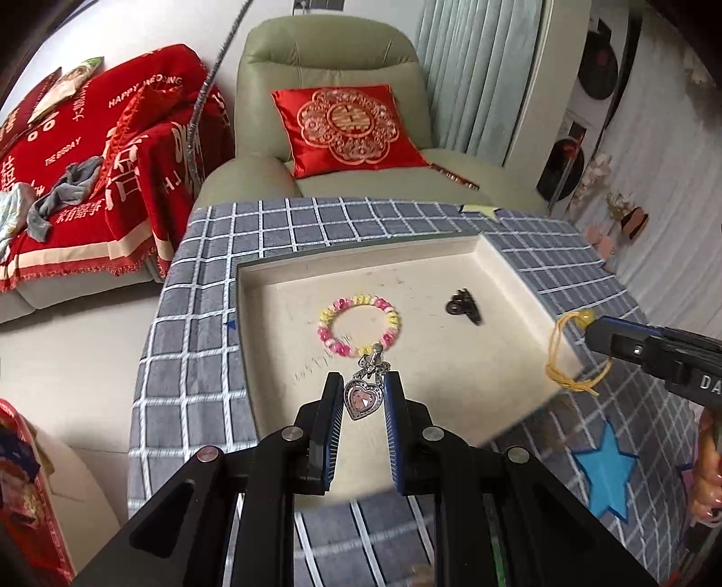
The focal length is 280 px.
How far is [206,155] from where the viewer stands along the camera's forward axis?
86.5 cm

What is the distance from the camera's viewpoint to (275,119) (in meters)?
0.73

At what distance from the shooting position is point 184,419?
0.17 meters

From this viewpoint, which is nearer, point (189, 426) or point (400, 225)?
point (189, 426)

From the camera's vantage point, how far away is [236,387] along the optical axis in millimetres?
200

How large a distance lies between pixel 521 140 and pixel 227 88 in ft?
4.41

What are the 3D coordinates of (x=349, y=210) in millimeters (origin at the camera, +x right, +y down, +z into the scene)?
(-21, -141, 381)

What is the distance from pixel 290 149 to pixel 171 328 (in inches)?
28.80

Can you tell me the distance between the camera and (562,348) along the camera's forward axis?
238 millimetres

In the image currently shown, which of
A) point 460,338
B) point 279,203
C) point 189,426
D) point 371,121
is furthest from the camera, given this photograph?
point 371,121

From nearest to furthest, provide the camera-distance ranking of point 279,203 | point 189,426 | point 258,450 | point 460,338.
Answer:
point 258,450 < point 189,426 < point 460,338 < point 279,203

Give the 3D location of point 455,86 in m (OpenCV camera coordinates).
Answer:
(0.389, -0.953, 0.862)

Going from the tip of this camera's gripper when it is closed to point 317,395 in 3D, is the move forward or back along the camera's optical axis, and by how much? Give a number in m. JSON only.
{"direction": "forward", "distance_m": 0.070}

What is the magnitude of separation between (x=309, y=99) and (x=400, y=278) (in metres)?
0.74

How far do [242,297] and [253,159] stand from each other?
59.5cm

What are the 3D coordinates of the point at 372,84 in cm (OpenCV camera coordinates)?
(3.2, -83.5, 78.9)

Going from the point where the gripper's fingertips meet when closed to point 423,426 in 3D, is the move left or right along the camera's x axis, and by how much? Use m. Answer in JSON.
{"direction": "right", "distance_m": 0.020}

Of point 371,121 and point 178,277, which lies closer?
point 178,277

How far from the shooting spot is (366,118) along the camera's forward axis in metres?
0.71

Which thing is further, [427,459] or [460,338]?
[460,338]

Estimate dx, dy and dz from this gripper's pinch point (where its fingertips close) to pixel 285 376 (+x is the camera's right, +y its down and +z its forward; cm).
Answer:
(-6.1, 1.8, 7.7)

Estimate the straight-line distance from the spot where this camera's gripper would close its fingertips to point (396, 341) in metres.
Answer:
0.11

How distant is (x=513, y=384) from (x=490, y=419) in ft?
0.15

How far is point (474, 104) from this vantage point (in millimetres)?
820

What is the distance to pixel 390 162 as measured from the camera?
0.73m

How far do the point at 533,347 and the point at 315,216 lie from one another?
0.32m

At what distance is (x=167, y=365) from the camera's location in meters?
0.20
